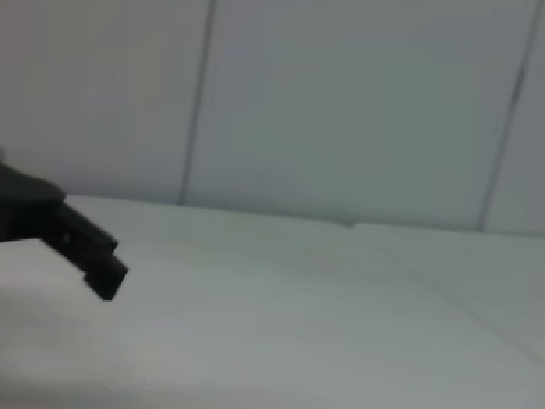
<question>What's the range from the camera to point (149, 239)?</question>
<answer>~30.9 in</answer>
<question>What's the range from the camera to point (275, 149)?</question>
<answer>~36.8 in</answer>
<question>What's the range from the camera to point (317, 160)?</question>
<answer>~37.6 in</answer>
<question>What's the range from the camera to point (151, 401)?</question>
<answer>~19.3 in</answer>
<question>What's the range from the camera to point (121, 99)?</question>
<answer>~34.0 in</answer>
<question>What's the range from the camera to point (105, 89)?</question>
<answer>~33.7 in</answer>
